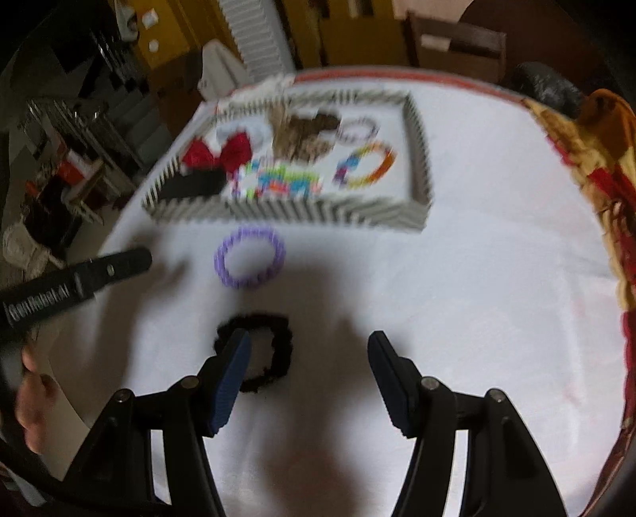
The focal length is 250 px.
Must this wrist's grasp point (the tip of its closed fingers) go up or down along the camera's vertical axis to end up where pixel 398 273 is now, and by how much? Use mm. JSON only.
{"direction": "up", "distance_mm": 36}

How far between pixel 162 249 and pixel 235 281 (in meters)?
0.125

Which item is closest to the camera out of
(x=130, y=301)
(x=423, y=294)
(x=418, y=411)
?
(x=418, y=411)

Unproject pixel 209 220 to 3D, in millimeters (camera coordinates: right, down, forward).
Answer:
(-108, -57, 250)

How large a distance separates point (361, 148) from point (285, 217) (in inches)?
5.22

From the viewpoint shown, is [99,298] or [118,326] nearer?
[118,326]

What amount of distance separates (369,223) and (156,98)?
4.065 ft

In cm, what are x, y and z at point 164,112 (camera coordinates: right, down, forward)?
(-68.0, -76.2, 82.7)

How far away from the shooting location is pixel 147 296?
22.7 centimetres

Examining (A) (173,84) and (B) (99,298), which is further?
(A) (173,84)

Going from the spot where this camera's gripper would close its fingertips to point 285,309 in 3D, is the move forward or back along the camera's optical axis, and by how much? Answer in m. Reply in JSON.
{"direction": "forward", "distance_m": 0.057}

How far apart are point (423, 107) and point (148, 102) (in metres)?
3.128

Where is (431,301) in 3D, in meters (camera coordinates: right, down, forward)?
(0.092, 0.022, 0.163)

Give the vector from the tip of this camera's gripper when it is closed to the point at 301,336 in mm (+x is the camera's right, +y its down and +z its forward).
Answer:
(-5, 10, 44)

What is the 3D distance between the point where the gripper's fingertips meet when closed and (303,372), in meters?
0.047

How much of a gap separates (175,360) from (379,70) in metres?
0.643

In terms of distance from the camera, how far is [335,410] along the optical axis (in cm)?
14.4

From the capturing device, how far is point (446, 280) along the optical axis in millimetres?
167

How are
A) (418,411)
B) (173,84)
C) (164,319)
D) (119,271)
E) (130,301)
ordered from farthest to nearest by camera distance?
(173,84) > (130,301) > (164,319) > (119,271) > (418,411)

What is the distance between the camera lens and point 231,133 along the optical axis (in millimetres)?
284

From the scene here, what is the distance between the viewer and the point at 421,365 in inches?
5.70

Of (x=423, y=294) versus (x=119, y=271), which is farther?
(x=423, y=294)

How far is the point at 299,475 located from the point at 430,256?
0.634 feet

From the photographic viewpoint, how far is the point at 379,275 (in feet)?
0.596

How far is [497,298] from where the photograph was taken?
0.150 meters

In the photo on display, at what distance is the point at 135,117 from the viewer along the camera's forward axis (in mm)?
1773

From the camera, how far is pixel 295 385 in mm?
157
